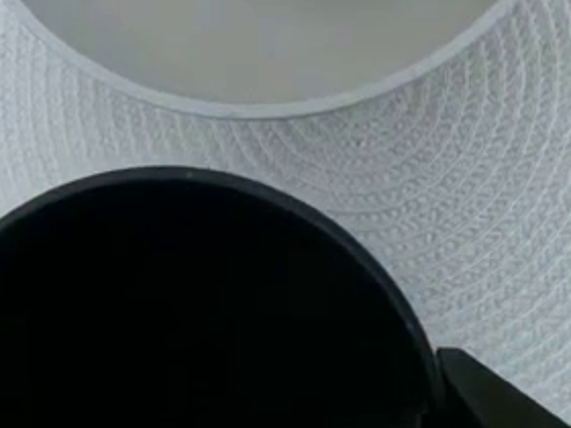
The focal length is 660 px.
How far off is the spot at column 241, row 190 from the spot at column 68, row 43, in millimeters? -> approx. 63mm
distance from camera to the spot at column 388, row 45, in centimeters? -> approx. 18.4cm
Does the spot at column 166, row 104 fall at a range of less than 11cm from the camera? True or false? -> false
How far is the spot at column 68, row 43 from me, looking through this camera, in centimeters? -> approx. 14.7cm
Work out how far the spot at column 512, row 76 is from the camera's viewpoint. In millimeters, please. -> approx. 197mm
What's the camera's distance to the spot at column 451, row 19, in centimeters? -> approx. 17.9cm
